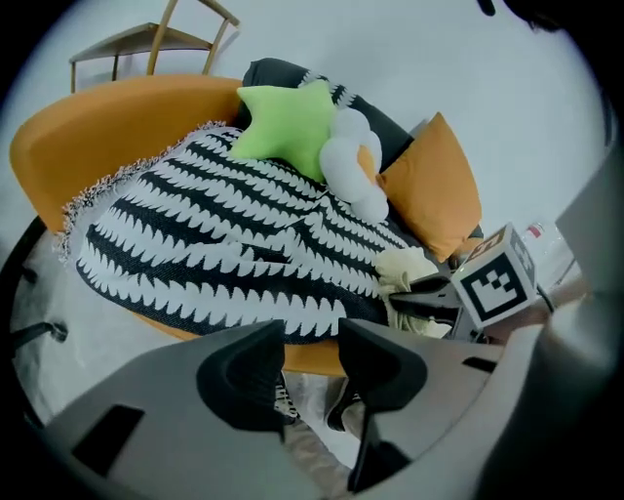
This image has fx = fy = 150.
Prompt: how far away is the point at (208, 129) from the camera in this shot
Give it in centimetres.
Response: 27.7 cm

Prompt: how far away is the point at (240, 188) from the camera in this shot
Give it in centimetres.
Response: 23.8 cm

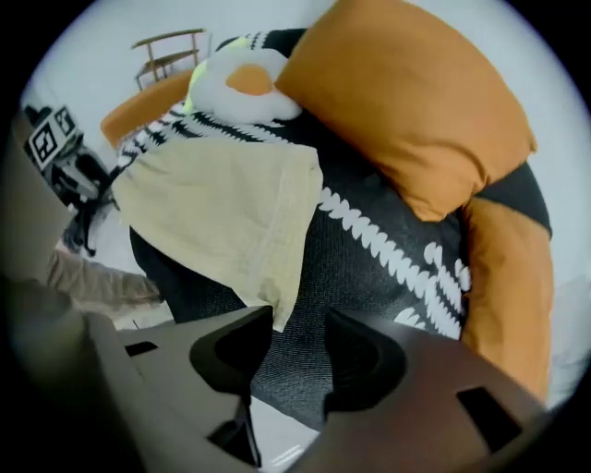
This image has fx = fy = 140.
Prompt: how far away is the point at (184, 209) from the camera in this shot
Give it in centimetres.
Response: 14.8 cm

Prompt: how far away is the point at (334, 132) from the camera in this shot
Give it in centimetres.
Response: 27.9 cm

